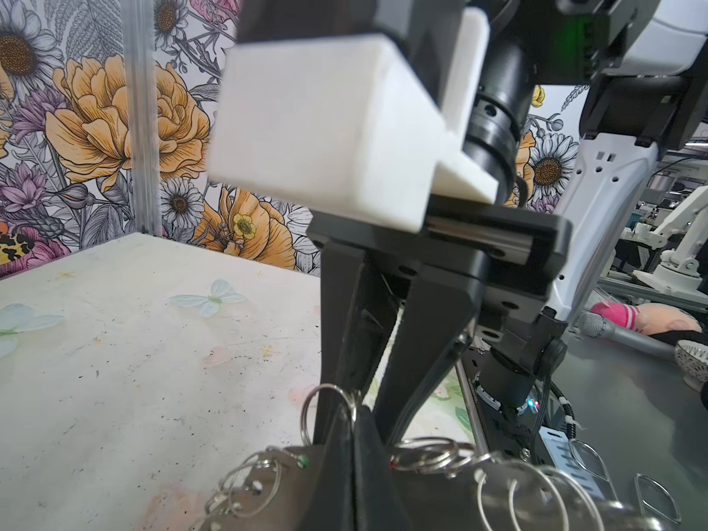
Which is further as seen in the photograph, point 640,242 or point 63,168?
point 640,242

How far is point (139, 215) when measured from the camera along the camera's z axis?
28.40 inches

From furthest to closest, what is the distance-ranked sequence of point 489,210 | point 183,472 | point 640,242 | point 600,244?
point 640,242 > point 600,244 > point 183,472 > point 489,210

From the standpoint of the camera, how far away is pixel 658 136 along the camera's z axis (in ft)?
0.959

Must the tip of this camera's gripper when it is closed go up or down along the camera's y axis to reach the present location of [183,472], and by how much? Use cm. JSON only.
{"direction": "down", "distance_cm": 12.6}

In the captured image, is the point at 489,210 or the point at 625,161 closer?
the point at 489,210

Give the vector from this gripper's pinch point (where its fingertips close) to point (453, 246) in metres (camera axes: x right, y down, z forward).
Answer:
(0.034, -0.054, 0.005)

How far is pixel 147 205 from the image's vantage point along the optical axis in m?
0.721

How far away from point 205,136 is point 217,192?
0.385 ft

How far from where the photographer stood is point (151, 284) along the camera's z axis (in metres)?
0.517

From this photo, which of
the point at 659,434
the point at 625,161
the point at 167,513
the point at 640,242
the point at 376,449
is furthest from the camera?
the point at 640,242

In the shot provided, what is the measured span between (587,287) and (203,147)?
0.752 meters

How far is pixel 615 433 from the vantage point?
41.9 centimetres

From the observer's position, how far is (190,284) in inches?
21.28

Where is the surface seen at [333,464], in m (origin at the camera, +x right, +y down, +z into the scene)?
(-0.005, 0.044, 0.072)

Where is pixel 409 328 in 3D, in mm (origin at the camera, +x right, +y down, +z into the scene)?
(19, 20, 101)

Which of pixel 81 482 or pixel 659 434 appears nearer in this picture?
pixel 81 482

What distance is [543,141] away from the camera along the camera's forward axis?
1.941 ft

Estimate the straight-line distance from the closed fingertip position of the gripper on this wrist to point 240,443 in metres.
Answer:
0.269

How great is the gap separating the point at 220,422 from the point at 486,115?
0.354m

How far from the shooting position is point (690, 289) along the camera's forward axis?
0.960 meters

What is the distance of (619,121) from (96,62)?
82.5cm

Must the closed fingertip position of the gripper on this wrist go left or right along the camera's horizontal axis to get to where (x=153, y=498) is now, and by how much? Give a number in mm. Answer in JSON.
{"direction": "left", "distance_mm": 165}

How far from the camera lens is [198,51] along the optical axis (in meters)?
0.606

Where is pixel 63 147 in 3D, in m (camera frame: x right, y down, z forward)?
(-0.521, -0.199, 0.526)

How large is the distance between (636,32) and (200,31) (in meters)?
0.722

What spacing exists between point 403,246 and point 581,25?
0.128 meters
